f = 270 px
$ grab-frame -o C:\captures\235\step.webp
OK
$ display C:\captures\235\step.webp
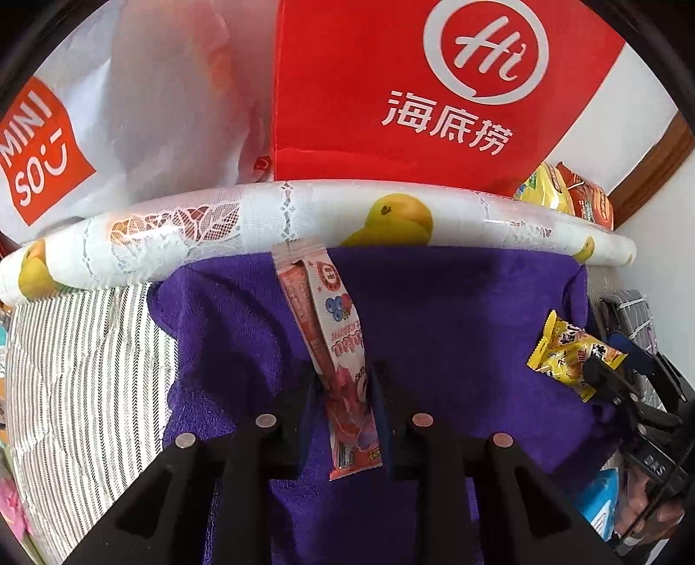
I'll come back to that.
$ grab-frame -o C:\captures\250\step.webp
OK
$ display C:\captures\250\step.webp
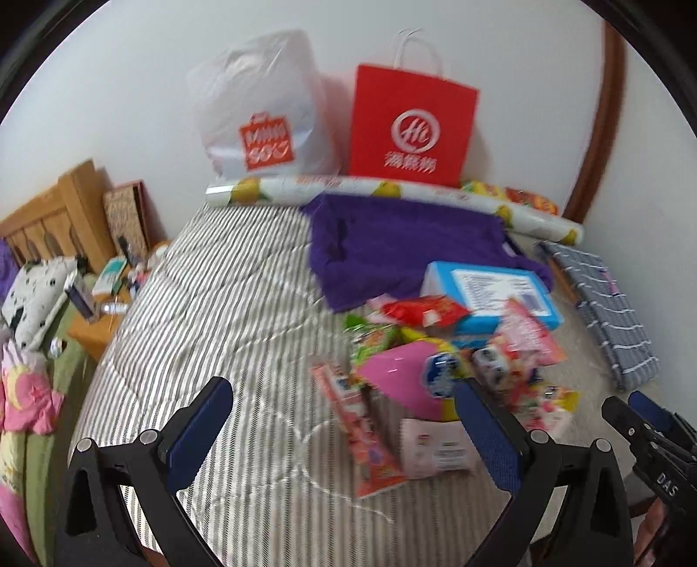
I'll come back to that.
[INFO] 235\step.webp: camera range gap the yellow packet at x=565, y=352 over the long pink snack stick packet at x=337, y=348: 48 mm
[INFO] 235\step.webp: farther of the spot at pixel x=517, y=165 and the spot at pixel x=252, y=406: the spot at pixel x=517, y=165
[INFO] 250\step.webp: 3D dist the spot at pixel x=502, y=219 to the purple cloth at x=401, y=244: 240 mm
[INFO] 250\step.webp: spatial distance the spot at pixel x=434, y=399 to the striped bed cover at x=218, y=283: 276 mm
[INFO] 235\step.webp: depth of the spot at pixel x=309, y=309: 106 mm
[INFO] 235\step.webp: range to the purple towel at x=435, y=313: 172 mm
